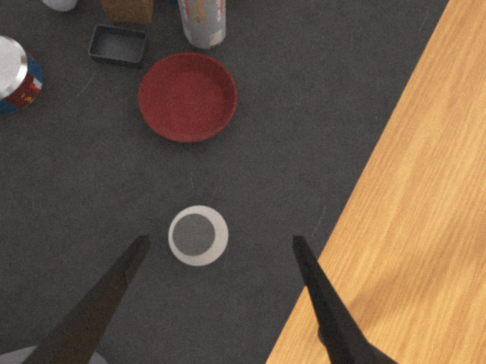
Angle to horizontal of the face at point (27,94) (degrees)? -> around 90°
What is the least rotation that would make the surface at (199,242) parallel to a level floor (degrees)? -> around 0°
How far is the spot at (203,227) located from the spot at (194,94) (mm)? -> around 204mm
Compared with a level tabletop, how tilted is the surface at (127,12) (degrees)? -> around 90°
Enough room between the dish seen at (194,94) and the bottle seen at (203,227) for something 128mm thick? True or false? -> false
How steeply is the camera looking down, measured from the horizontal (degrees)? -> around 78°
